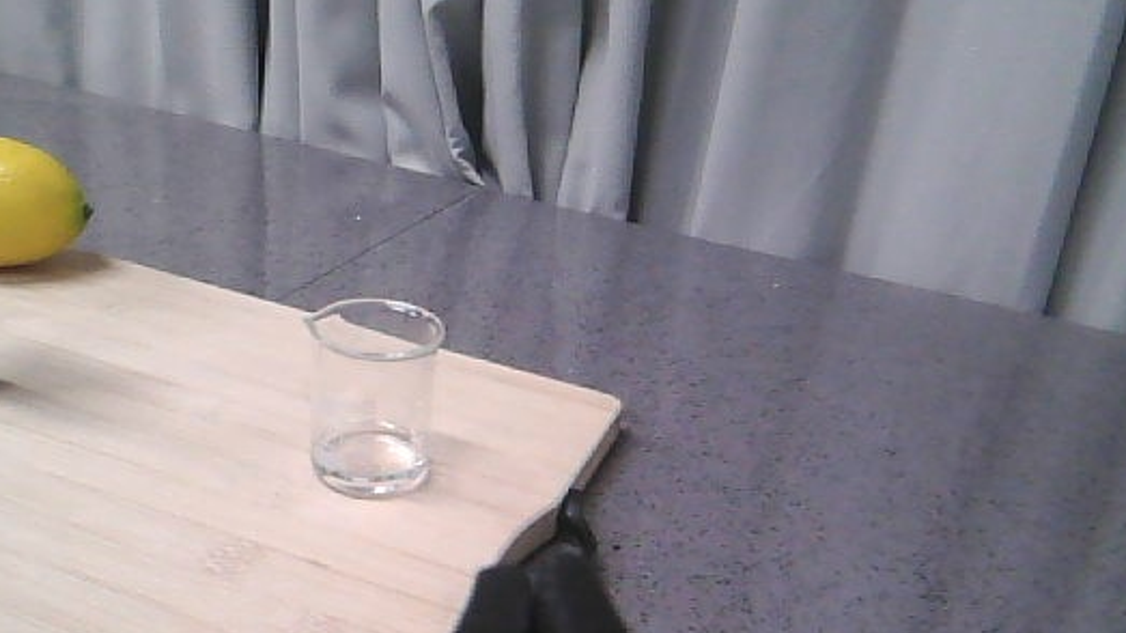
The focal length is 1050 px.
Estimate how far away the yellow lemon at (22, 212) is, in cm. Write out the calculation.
Actual span ~ 5.8 cm
Edges: (12, 265), (36, 147)
Apparent span = sqrt((36 - 12)**2 + (265 - 147)**2) = 120 px
Distance = focal length * actual span / apparent span = 1050 * 5.8 / 120 = 50.8 cm
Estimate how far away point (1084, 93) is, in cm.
65.8
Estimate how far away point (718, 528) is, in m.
0.43
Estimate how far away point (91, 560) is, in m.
0.33
